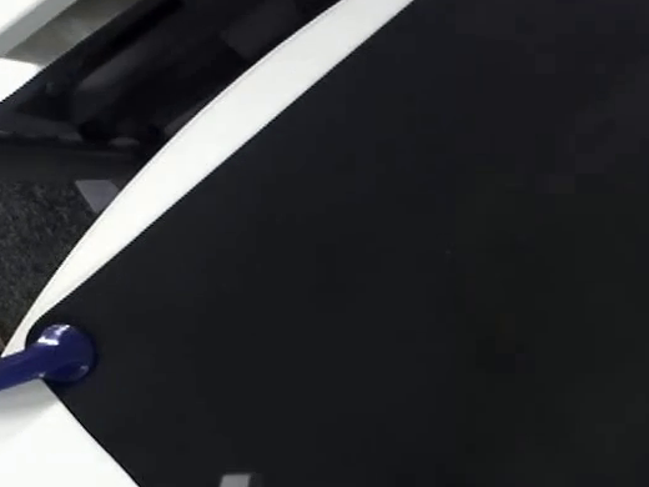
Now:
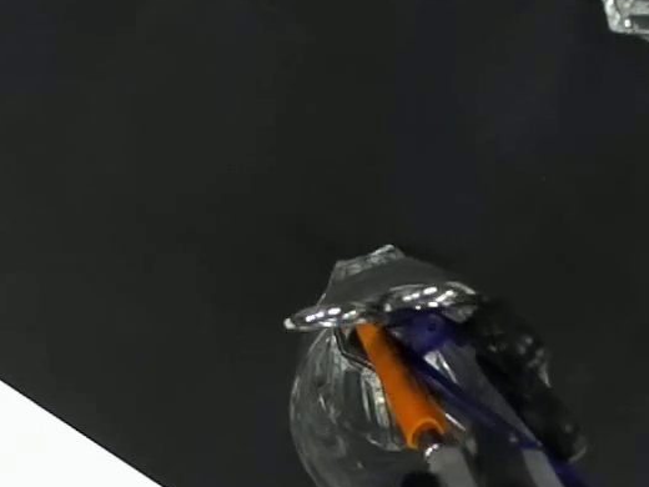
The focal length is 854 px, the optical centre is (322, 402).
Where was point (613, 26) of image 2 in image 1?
out of view
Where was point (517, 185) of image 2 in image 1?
[607, 476]
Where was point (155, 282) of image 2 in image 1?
[313, 485]
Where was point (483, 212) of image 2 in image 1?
out of view
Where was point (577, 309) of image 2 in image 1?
out of view
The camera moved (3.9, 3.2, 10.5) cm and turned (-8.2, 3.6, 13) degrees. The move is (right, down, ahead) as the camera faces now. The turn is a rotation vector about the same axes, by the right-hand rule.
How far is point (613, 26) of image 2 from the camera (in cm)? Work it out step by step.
Same point in image 1: out of view, so can't triangulate
Estimated depth ≈ 32.8 cm
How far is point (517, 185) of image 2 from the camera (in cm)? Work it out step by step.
Same point in image 1: (607, 476)
Lens distortion: small
Without the rotation = (607, 476) rotated by (8.2, -3.6, -13) degrees = (545, 295)
Shift in y = 295 - 185 = 110 px
Pixels from centre = 295 - 402 = -107 px
Depth = (focal length · move down - pixels from centre · move ahead) / shift = (854 · 3.2 - (-107) · 10.5) / 110 = (2732.8 - (-1123.5)) / 110 = 3856.3 / 110 = 35.1 cm
